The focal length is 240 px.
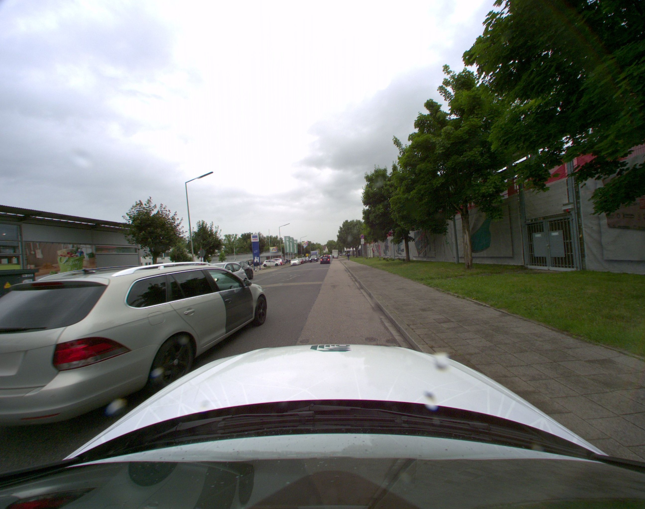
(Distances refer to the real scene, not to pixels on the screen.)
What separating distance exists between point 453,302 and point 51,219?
2136 cm

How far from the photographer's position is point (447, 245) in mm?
18473

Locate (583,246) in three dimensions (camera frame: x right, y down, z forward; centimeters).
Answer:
(883, -22, 830)

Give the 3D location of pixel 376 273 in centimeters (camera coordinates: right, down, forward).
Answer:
(313, 127, 1520)

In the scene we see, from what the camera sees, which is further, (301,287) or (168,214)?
(168,214)

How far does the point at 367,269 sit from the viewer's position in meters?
19.7

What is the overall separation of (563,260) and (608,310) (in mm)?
6768

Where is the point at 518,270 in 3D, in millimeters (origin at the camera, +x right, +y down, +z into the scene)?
(8283, 730, 10435)

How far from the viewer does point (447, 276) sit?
10.4 metres

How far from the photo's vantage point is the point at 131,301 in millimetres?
2542

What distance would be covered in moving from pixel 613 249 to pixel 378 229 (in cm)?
1509

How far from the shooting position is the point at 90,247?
54.4 feet

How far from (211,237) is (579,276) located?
29.6 m

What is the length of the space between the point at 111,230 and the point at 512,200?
2610 centimetres

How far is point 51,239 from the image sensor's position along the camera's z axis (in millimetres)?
14425

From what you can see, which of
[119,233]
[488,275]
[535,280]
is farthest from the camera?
[119,233]

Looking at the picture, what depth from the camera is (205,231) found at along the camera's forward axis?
2753cm

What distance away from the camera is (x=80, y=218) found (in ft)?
48.7

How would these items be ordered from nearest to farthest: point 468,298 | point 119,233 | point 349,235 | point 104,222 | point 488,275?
1. point 468,298
2. point 488,275
3. point 104,222
4. point 119,233
5. point 349,235

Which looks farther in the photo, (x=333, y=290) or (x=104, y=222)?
(x=104, y=222)

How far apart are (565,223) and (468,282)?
475 centimetres

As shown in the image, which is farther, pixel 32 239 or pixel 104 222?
pixel 104 222

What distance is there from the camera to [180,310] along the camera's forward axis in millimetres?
2967
